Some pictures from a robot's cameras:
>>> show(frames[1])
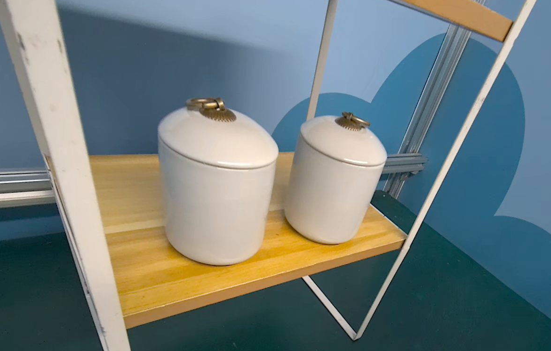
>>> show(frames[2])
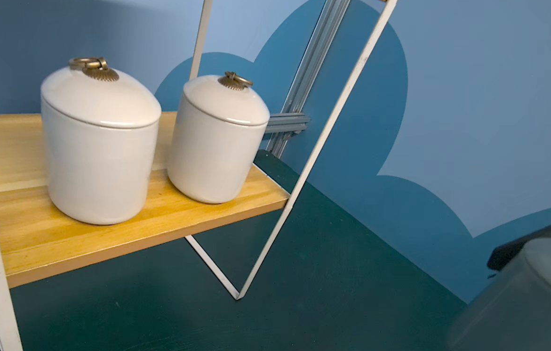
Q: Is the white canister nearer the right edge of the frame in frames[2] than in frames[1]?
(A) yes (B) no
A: (B) no
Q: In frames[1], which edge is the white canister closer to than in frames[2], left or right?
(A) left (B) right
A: (B) right
